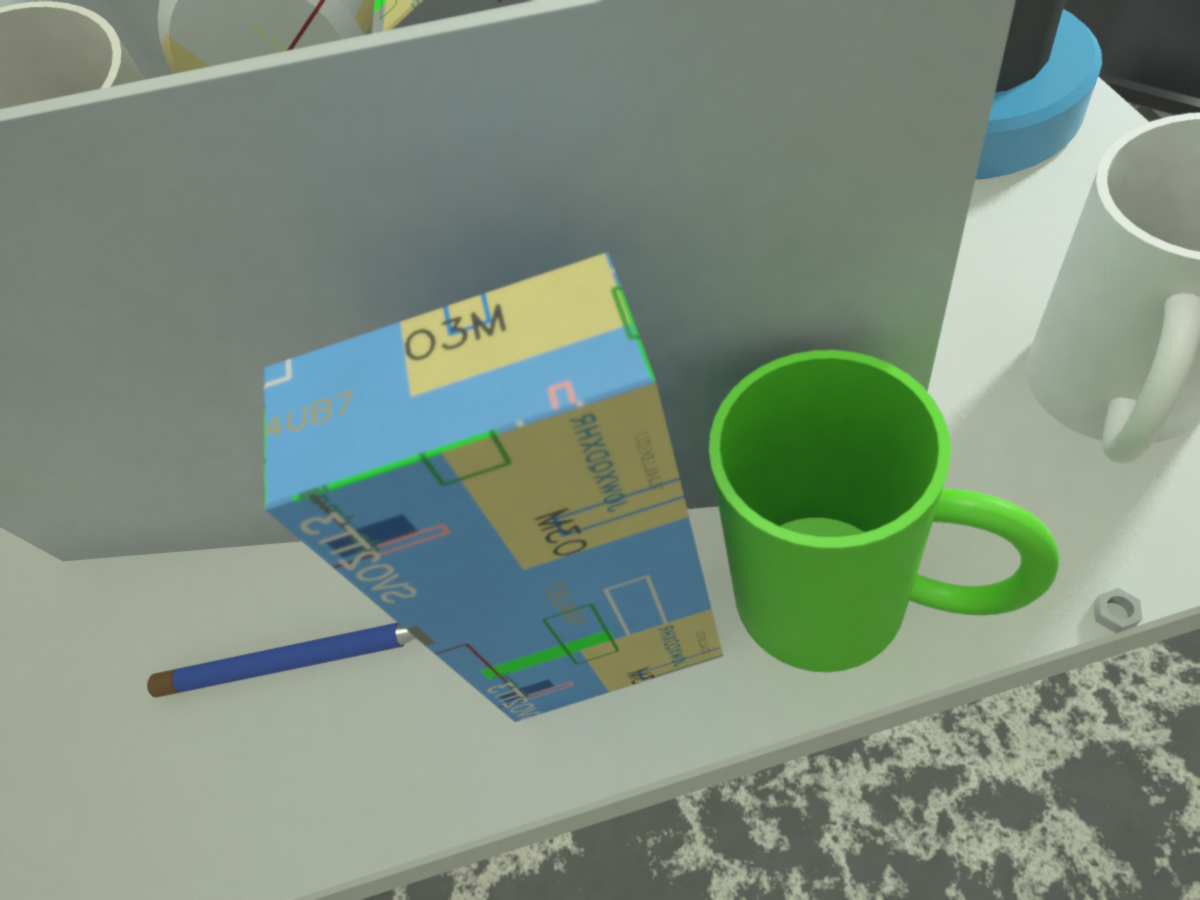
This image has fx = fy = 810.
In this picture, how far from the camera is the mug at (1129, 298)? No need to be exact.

It's roughly 27 centimeters from the lens.

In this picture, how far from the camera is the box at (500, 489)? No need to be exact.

It's roughly 18 centimeters from the lens.

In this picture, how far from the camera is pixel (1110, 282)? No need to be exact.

It's roughly 27 centimeters from the lens.

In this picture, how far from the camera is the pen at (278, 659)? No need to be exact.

It's roughly 34 centimeters from the lens.

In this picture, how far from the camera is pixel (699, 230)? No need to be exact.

It's roughly 21 centimeters from the lens.

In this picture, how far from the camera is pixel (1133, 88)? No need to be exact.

It's roughly 105 centimeters from the lens.

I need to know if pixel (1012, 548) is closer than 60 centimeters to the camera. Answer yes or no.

yes

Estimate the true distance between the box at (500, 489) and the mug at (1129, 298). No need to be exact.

Around 22 centimeters, point to point.

